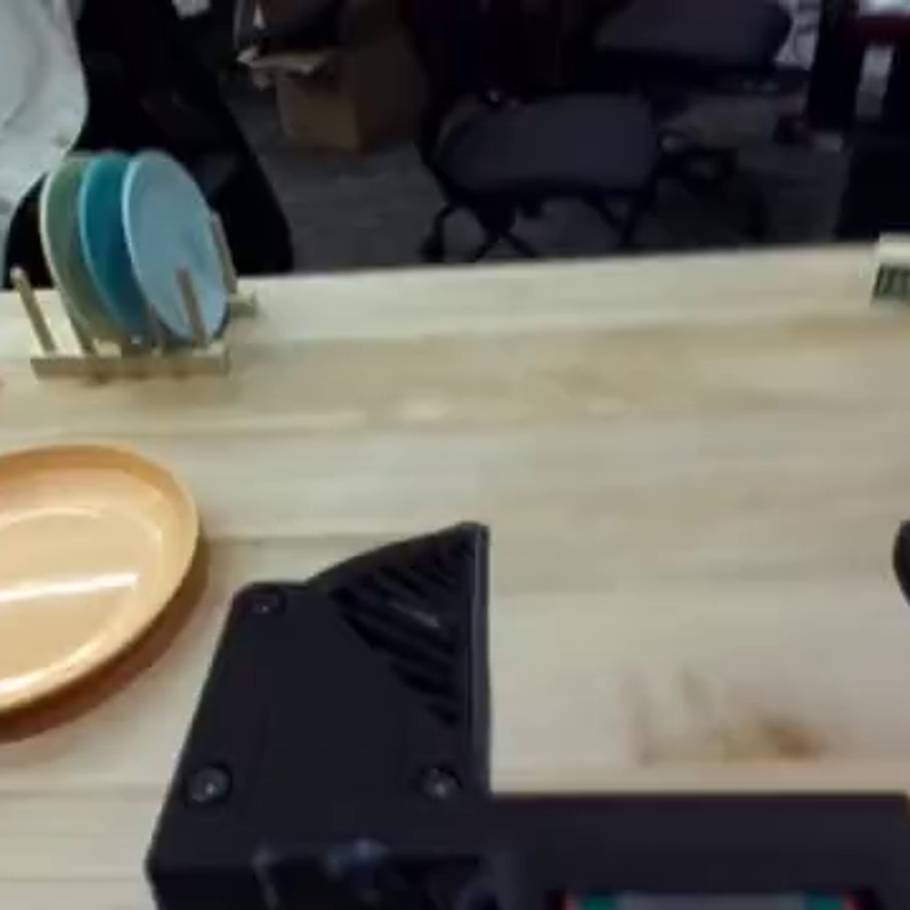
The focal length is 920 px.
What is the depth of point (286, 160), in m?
2.868
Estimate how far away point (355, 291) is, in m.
0.617
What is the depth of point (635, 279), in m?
0.618
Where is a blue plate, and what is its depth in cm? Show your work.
Location: (104, 248)
Edge pixels: (98, 155), (120, 328)
Span in the image = √((120 − 98)² + (328 − 155)²) = 174 px
True span ≈ 10.6 cm
Distance = focal length × true span / span in the image = 920 × 10.6 / 174 = 56.0 cm
